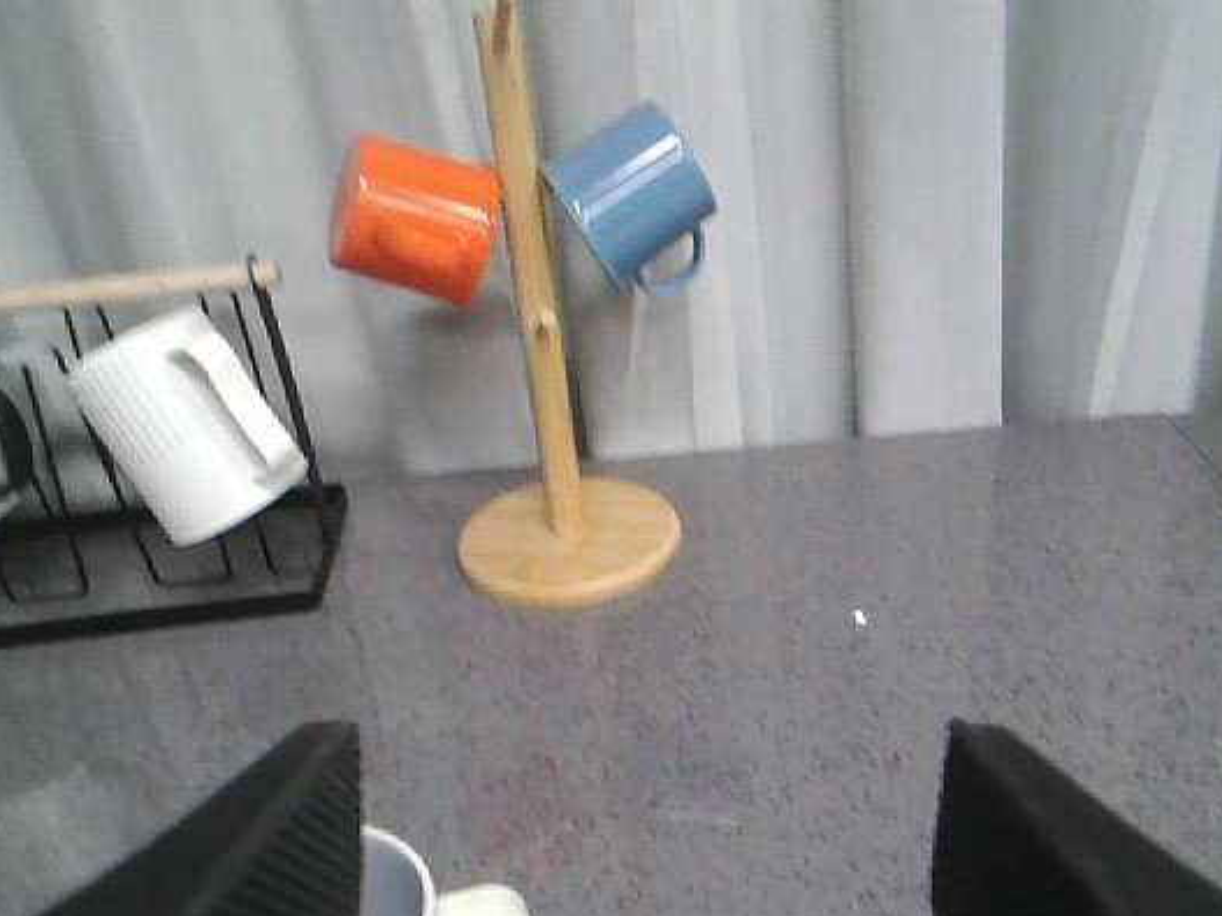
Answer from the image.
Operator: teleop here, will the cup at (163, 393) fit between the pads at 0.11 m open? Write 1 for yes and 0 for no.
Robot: 1
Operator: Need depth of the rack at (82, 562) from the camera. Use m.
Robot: Approx. 0.683 m
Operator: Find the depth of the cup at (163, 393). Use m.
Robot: Approx. 0.578 m
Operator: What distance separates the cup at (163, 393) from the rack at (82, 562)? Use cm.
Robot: Approx. 16.4 cm
